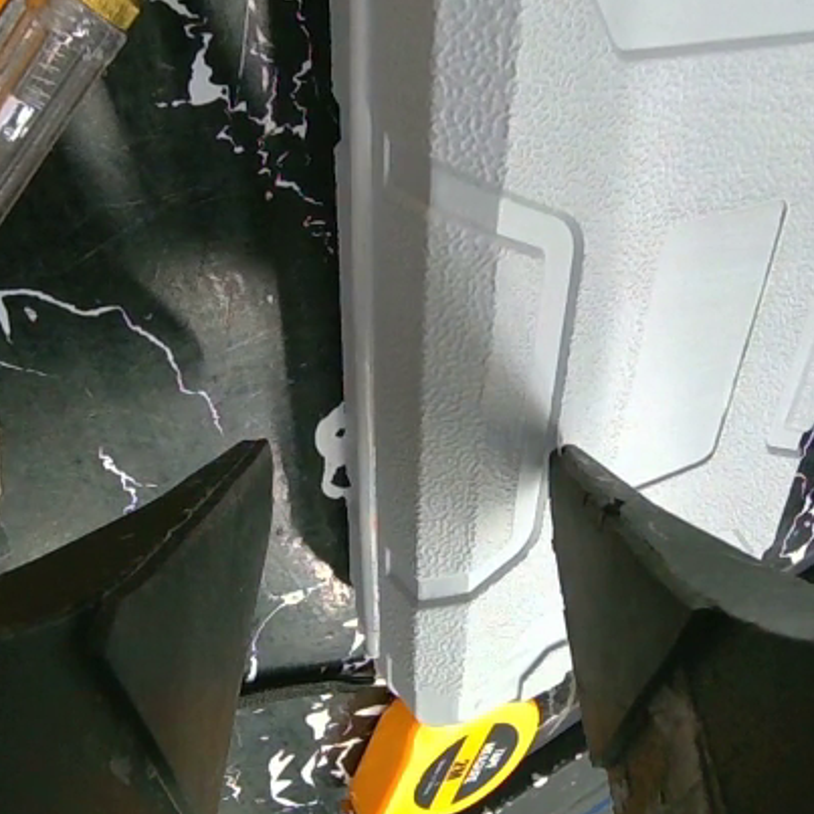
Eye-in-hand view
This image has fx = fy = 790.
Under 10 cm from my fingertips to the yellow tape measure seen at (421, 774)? no
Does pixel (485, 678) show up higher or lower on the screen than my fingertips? lower
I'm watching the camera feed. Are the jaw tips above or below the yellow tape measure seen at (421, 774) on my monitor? above
